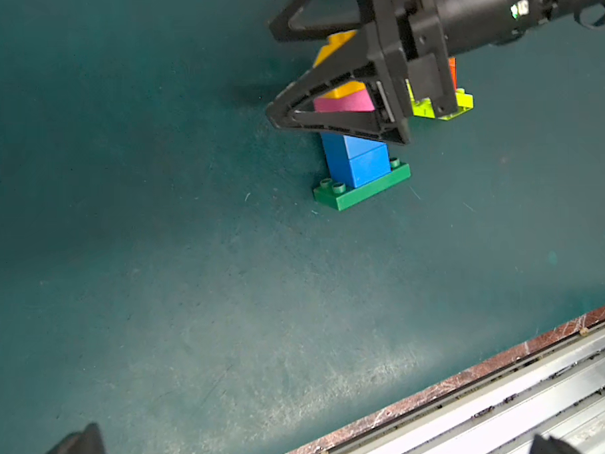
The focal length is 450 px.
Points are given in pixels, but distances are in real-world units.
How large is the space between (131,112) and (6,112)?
6.5 cm

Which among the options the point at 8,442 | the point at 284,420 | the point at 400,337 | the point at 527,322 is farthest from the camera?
the point at 527,322

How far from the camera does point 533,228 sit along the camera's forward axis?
38.0 cm

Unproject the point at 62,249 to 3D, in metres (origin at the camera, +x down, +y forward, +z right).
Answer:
(0.012, 0.261, -0.136)

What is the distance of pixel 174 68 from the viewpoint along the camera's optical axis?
0.950 ft

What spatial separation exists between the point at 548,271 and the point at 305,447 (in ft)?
0.81

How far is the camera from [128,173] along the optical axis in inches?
10.85

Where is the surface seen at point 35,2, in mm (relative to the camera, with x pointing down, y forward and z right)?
(-125, 267, -158)

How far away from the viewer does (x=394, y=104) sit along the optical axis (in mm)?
219

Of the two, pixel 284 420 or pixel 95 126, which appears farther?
pixel 284 420

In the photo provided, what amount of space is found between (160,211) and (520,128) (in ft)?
1.01

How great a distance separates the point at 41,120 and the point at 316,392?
0.23 m

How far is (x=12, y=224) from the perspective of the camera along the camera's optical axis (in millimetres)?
254

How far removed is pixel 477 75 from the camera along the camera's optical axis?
373 mm

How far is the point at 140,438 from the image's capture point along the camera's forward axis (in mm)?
266

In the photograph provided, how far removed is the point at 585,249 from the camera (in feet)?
1.31

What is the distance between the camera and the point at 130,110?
27.9 centimetres

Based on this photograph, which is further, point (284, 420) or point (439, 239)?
point (439, 239)

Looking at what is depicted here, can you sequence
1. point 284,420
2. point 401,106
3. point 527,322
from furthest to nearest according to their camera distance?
1. point 527,322
2. point 284,420
3. point 401,106

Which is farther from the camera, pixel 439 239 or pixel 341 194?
pixel 439 239

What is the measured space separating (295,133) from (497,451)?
276 mm

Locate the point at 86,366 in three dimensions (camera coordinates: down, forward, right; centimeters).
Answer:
(7.3, 26.0, -12.2)

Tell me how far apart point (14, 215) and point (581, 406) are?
0.44m
